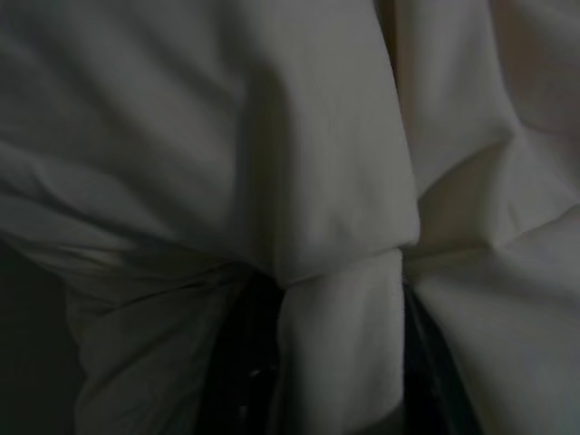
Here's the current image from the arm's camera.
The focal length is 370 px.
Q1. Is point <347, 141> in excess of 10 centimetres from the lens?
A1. no

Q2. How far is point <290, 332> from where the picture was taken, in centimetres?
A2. 7 centimetres

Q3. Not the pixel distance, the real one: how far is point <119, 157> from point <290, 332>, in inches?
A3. 2 inches

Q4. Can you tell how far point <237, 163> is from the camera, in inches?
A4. 3 inches

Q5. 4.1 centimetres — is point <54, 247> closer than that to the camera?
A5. no

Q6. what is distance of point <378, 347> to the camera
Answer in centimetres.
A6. 7 centimetres

